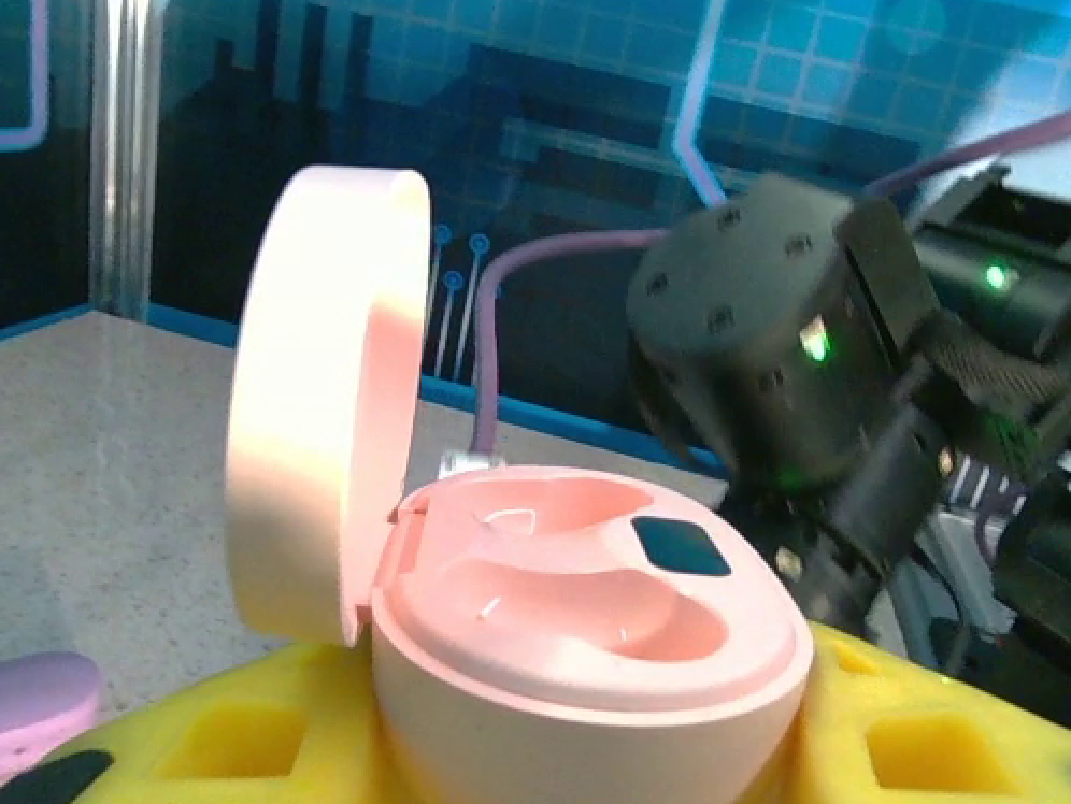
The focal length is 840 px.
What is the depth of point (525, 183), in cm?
72.9
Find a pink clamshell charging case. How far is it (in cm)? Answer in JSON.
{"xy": [1, 716], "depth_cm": 30.7}
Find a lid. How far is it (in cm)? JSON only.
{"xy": [330, 345], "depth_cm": 6.3}
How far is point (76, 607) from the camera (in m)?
0.402
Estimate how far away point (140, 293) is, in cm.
81.2
